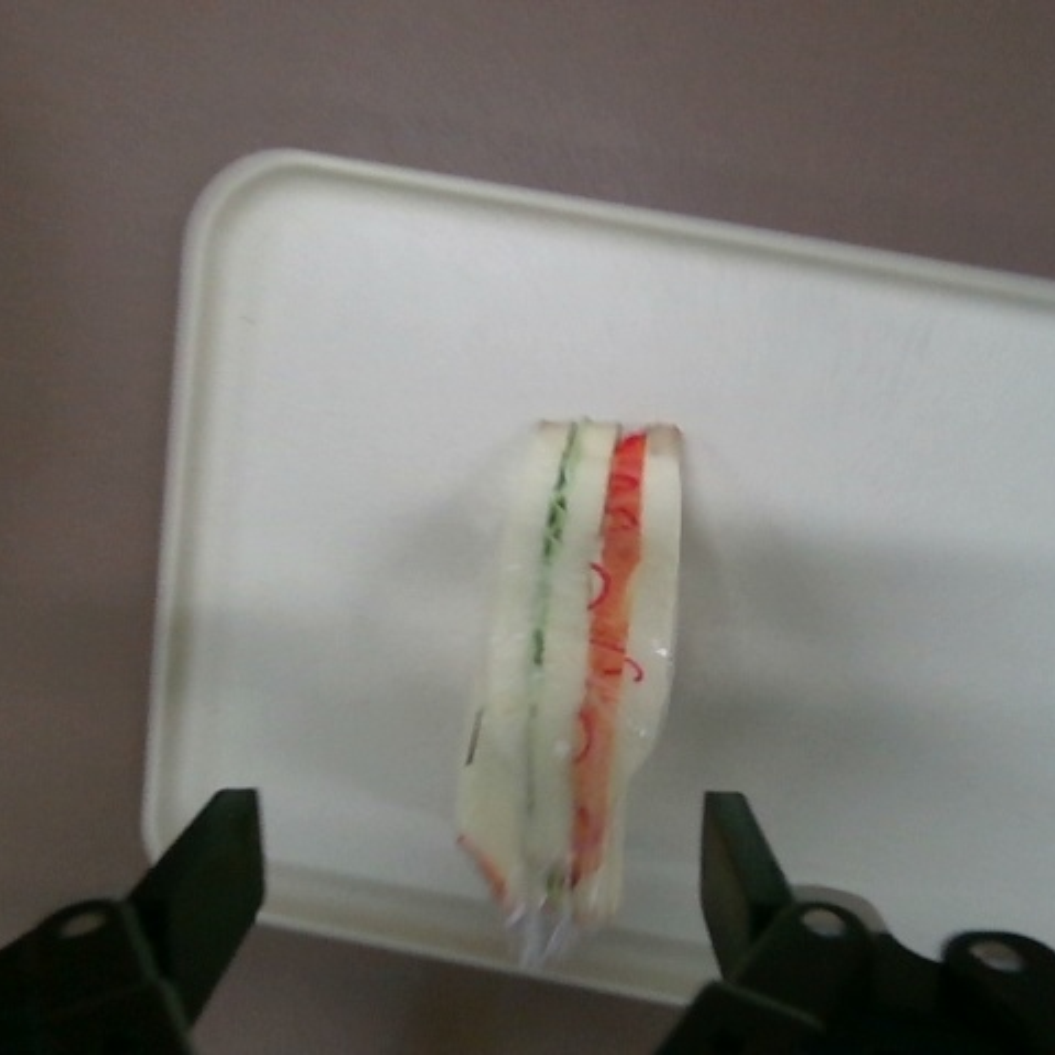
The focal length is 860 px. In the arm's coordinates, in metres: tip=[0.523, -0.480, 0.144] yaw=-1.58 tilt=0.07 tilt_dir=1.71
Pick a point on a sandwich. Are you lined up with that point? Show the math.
Sandwich: pixel (574, 669)
Going straight down, the gripper lands at: (517, 702)
Error right in the picture ≈ 0.014 m
Error up in the picture ≈ 0.008 m
Picture right, in the arm's axes = (cos(yaw), sin(yaw)) = (cos(-1.58), sin(-1.58)) = (-0.009, -1.000)
Picture up, in the arm's axes = (-sin(yaw), cos(yaw)) = (1.000, -0.009)
Move = error right × picture right + error up × picture up = 0.014 × (-0.009, -1.000) + 0.008 × (1.000, -0.009) = (0.008, -0.014) m
New position = tip + move = (0.523, -0.480) + (0.008, -0.014) = (0.531, -0.494) m
Length of the move = √(0.008² + (-0.014)²) = 0.016 m
Lined up (within 0.02 m)? 0.016 < 0.02, so yes
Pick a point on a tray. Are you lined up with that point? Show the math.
Tray: pixel (900, 506)
Going straight down, the gripper lands at: (517, 702)
Error right in the picture ≈ 0.119 m
Error up in the picture ≈ 0.040 m
Picture right, in the arm's axes = (cos(yaw), sin(yaw)) = (cos(-1.58), sin(-1.58)) = (-0.009, -1.000)
Picture up, in the arm's axes = (-sin(yaw), cos(yaw)) = (1.000, -0.009)
Move = error right × picture right + error up × picture up = 0.119 × (-0.009, -1.000) + 0.040 × (1.000, -0.009) = (0.039, -0.119) m
New position = tip + move = (0.523, -0.480) + (0.039, -0.119) = (0.562, -0.599) m
Length of the move = √(0.039² + (-0.119)²) = 0.125 m
Lined up (within 0.02 m)? 0.125 ≥ 0.02, so no
